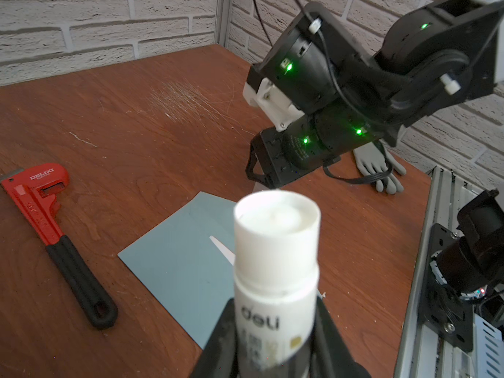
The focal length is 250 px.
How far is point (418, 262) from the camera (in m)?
0.416
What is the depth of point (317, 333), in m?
0.071
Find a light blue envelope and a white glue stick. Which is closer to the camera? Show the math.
Light blue envelope: at (175, 259), depth ≈ 30.9 cm
White glue stick: at (277, 218), depth ≈ 6.7 cm
Comparison: 6.7 < 30.9
Answer: white glue stick
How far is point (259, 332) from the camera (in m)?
0.067
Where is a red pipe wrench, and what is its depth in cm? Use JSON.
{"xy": [32, 186], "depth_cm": 30.0}
